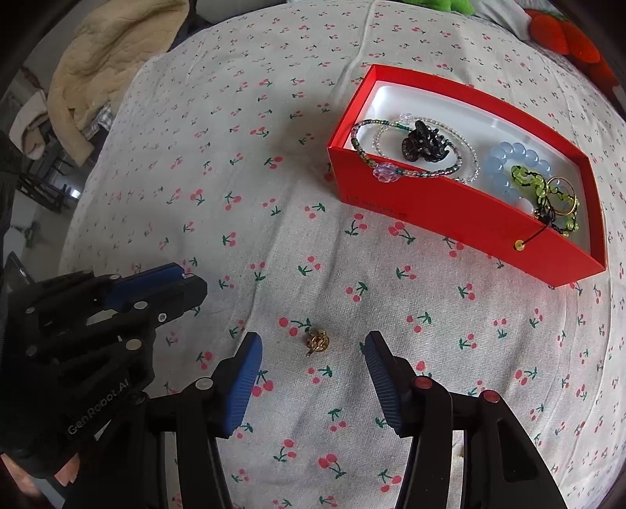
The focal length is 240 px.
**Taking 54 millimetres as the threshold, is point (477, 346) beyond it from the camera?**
yes

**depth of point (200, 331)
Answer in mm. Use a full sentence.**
Seen from the camera, point (200, 331) lies at a depth of 149 millimetres.

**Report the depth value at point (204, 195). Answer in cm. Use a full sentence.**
In camera coordinates, point (204, 195) has a depth of 17 centimetres.

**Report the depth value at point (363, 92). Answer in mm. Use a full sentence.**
The camera is separated from point (363, 92) by 115 millimetres.

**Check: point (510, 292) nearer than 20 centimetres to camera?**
yes

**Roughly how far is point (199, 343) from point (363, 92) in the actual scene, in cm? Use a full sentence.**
Between point (199, 343) and point (363, 92), the distance is 20 centimetres.

